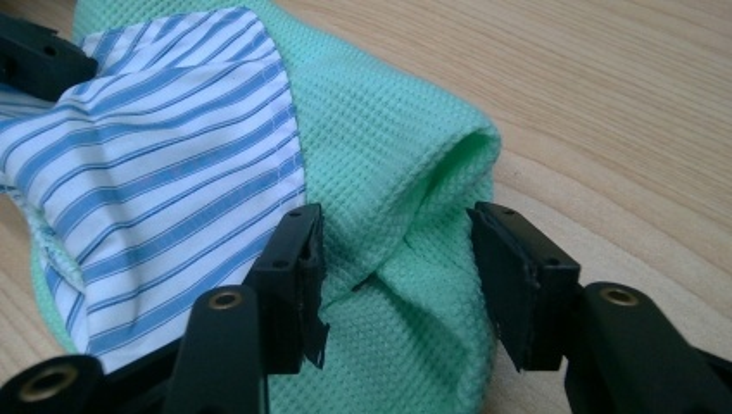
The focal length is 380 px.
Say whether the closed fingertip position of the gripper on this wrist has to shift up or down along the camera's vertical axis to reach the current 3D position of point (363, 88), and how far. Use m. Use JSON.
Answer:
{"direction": "up", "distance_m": 0.037}

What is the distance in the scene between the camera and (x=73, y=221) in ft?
0.320

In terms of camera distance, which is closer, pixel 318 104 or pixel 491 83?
pixel 318 104

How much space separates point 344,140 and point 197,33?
0.255ft

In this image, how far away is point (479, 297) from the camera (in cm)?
8.5

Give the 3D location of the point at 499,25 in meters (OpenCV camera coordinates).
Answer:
(0.056, -0.076, 0.156)

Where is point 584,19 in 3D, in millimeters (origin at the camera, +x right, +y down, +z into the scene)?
(91, -78, 156)

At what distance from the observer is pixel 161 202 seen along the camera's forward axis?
0.097m

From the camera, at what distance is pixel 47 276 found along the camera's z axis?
10.2cm

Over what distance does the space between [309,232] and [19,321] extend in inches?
3.75

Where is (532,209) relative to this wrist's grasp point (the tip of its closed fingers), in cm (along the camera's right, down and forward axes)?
(4.4, -0.6, 0.5)

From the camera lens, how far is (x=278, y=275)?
0.064m

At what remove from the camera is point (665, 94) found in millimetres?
137

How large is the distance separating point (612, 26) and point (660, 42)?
0.019 metres

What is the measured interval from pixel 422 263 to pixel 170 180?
74 millimetres

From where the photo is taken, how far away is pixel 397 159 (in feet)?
0.284

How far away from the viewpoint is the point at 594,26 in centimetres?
15.4

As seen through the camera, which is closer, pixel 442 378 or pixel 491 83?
pixel 442 378

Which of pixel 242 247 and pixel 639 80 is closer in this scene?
pixel 242 247

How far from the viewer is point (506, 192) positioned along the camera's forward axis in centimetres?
12.1

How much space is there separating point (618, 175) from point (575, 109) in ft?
0.094

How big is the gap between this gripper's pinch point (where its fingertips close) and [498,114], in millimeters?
60

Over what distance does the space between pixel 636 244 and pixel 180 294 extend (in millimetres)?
127

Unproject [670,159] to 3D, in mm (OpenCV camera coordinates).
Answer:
(102, -16, 124)

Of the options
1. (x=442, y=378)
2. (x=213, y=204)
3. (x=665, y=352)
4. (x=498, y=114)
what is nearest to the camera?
(x=665, y=352)

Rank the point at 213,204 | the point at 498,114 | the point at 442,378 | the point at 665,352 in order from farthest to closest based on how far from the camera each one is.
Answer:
the point at 498,114 → the point at 213,204 → the point at 442,378 → the point at 665,352

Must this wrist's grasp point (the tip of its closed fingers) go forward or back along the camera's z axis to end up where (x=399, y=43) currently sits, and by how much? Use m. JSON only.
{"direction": "forward", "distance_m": 0.040}
